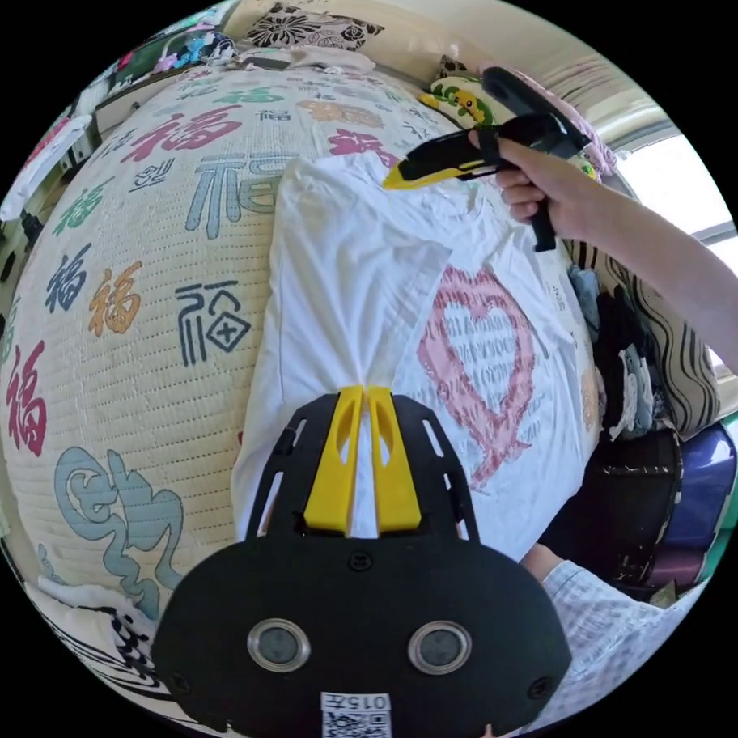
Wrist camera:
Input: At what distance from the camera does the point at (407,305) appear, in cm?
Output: 23.7cm
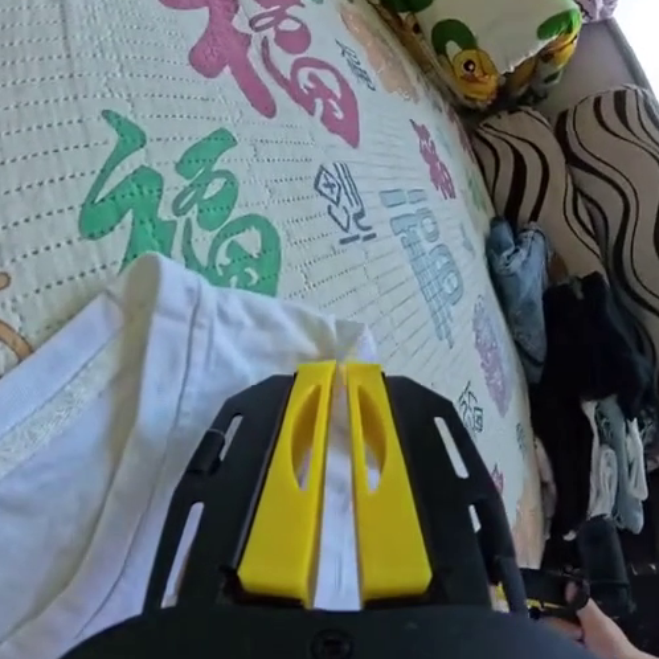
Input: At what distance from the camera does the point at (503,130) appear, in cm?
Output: 80.3cm
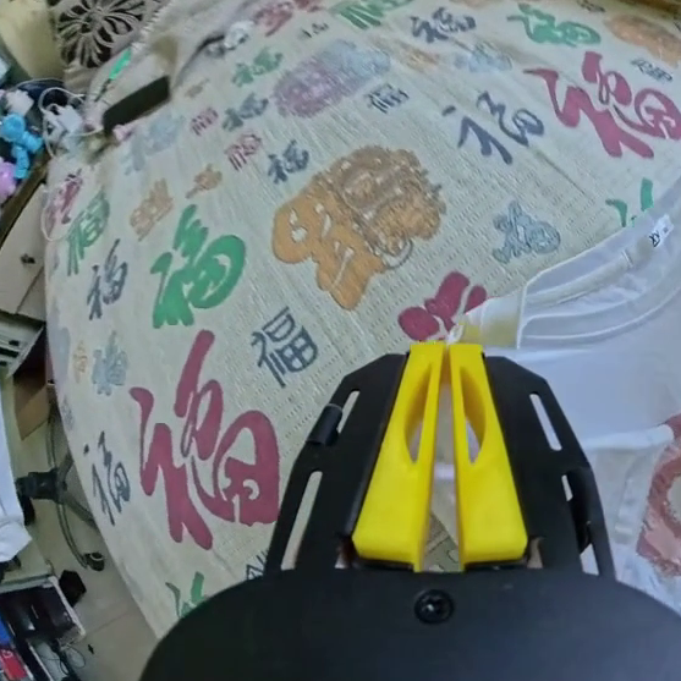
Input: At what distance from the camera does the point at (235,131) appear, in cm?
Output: 51.7cm
